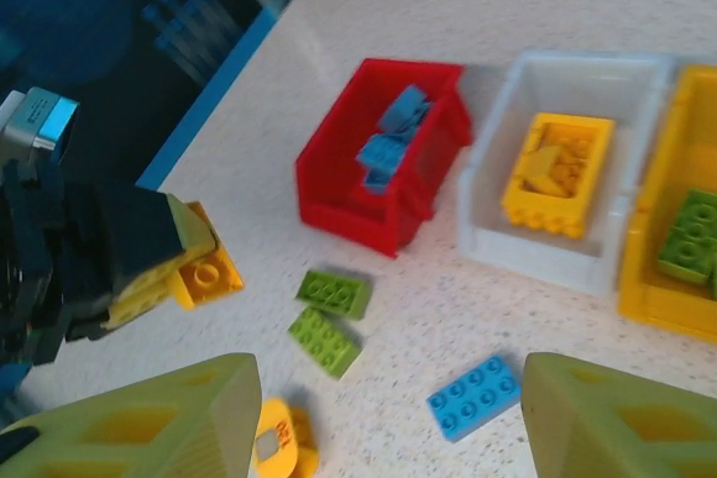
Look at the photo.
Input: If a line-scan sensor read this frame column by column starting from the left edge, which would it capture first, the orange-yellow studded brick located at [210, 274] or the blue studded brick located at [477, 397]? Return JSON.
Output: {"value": "the orange-yellow studded brick"}
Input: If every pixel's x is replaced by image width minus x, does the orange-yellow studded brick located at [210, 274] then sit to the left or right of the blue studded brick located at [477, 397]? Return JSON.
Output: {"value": "right"}
